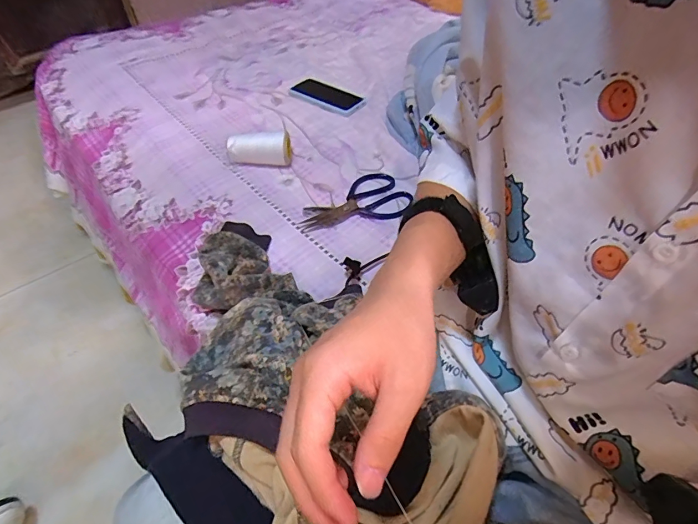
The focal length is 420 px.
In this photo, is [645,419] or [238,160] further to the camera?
[238,160]

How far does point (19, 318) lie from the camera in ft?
3.486

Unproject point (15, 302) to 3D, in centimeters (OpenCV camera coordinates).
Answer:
(-87.8, 10.7, 109.5)

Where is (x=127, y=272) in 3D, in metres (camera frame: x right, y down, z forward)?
(-0.426, 0.021, 0.802)

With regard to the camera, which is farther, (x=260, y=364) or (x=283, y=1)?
(x=283, y=1)

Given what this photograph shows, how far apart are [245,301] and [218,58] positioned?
772 millimetres

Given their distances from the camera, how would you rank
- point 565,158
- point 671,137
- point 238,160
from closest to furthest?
1. point 671,137
2. point 565,158
3. point 238,160

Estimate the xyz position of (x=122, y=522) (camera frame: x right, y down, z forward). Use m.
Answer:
(-0.184, 0.211, 0.338)

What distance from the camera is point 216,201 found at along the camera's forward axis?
0.695 metres

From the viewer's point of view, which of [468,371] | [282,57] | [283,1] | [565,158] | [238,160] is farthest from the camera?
[283,1]

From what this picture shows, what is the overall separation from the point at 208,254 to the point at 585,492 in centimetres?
49.3

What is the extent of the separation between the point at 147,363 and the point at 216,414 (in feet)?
2.496

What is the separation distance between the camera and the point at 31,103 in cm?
169.4

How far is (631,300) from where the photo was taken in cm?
25.0

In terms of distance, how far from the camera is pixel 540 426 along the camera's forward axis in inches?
13.49

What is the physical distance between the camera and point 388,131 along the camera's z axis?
81.3 cm

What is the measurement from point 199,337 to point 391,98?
2.097 feet

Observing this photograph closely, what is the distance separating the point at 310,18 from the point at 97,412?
1159mm

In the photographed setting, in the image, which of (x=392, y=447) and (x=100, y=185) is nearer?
(x=392, y=447)

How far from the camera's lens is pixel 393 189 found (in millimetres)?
721

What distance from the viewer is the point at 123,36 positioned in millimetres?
1016

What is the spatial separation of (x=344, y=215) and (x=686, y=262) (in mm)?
499

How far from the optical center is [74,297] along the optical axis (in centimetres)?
110.9
